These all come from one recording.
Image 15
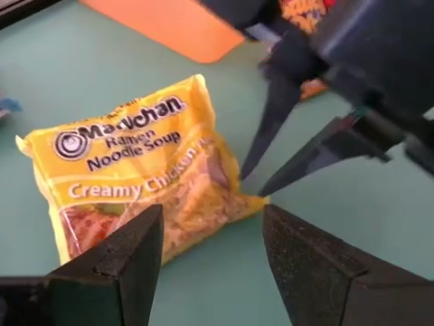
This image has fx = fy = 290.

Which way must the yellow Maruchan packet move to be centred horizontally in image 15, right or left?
right
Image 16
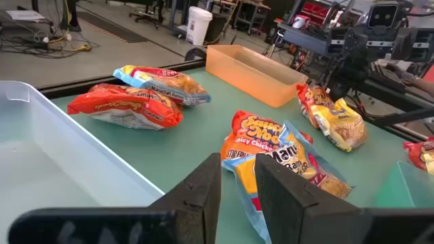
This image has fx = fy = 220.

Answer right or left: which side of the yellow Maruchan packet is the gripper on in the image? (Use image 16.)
left
